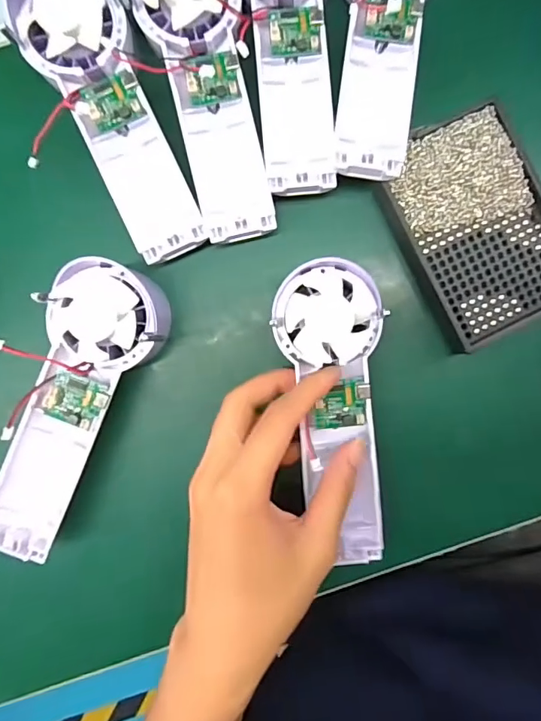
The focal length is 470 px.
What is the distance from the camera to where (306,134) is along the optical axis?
267 mm

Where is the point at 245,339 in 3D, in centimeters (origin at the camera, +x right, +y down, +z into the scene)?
(-1.6, -1.5, 30.4)

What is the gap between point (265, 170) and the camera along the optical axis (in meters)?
0.269

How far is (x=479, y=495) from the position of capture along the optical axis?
0.331 m

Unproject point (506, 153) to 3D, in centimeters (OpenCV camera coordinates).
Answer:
(14.5, -12.7, 26.6)

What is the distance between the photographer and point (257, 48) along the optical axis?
26.1 centimetres

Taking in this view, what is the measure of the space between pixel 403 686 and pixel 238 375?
22.4cm

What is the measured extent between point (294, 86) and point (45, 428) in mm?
257

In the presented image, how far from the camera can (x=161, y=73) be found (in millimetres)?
263

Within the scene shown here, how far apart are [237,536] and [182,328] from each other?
13.7 cm

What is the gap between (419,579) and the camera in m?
0.398

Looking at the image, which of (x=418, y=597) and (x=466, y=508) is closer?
(x=466, y=508)

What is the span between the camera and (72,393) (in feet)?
0.919

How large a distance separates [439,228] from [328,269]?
0.078 meters

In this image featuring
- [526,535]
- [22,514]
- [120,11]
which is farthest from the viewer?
[526,535]

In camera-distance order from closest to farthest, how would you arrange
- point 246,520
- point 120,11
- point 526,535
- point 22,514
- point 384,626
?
1. point 246,520
2. point 120,11
3. point 22,514
4. point 384,626
5. point 526,535

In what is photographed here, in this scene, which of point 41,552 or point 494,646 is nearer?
point 41,552

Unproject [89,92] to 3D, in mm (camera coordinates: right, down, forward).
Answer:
(-106, -159, 267)

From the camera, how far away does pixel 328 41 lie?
258 millimetres

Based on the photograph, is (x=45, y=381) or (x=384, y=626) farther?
(x=384, y=626)

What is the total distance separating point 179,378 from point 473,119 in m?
0.246

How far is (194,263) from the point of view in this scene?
12.22 inches

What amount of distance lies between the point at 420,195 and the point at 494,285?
0.074 m
